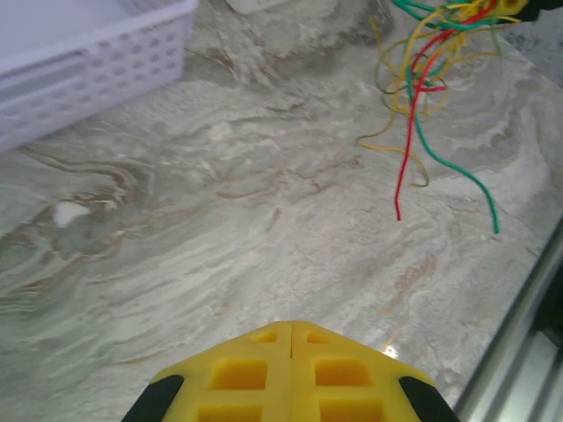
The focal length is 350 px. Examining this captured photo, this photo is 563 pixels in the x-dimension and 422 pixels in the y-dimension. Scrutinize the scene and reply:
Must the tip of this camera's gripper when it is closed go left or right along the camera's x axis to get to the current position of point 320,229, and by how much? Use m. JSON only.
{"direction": "right", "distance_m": 0.028}

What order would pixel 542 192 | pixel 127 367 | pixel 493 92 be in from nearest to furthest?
1. pixel 127 367
2. pixel 542 192
3. pixel 493 92

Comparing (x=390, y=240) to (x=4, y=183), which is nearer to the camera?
(x=4, y=183)

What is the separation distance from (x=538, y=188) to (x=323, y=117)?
0.26 m

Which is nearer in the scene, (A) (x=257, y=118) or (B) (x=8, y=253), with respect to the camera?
(B) (x=8, y=253)

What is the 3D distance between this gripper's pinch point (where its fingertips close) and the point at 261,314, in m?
0.16

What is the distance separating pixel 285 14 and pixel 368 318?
33.6cm

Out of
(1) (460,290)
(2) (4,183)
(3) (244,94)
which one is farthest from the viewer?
(3) (244,94)

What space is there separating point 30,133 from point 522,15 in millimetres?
359

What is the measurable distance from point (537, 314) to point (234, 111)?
0.33 meters

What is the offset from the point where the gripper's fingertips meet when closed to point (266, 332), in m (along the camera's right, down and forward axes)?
(-0.006, -0.006, -0.010)

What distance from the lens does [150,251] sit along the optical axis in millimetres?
245

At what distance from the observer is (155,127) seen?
0.941ft

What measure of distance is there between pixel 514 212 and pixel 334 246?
0.21 m

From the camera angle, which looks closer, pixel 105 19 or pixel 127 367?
pixel 127 367

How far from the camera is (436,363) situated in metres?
0.27

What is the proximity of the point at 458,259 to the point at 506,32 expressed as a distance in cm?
44.9

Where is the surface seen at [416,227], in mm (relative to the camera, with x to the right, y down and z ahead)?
(119, 14, 315)

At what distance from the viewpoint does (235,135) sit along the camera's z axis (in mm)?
304

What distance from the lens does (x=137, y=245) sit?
24.4 cm

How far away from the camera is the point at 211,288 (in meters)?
0.25

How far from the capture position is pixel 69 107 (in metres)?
0.25

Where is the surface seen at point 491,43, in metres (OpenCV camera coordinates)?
(0.288, -0.236, 0.478)

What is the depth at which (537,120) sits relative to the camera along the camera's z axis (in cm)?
43.3

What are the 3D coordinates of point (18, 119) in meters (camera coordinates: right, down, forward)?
(-0.177, -0.061, 0.226)

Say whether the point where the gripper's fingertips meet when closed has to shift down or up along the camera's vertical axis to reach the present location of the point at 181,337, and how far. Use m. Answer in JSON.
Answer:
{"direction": "down", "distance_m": 0.048}

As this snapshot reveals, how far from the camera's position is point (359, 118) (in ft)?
1.16
